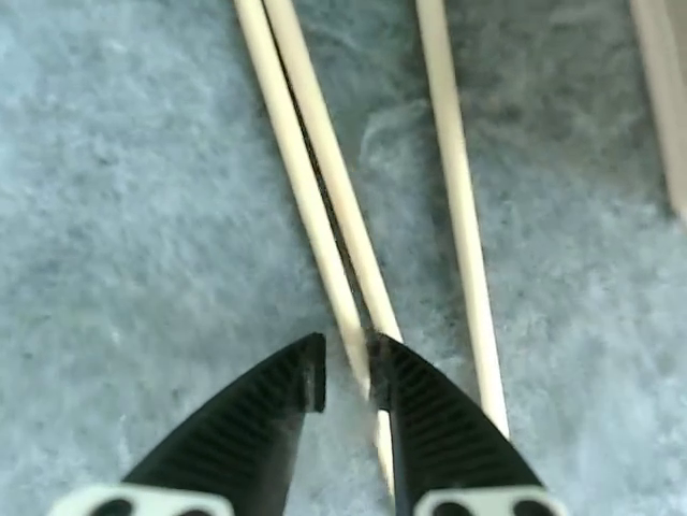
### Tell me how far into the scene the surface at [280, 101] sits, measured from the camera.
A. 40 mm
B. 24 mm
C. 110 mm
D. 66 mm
C. 110 mm

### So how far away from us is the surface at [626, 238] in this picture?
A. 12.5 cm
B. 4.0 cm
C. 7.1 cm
A. 12.5 cm

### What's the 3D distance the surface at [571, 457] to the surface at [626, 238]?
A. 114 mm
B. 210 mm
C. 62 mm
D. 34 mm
C. 62 mm

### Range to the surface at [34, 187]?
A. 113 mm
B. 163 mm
A. 113 mm

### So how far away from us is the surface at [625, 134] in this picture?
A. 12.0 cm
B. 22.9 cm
A. 12.0 cm

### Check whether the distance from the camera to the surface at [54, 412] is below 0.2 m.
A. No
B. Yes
B. Yes

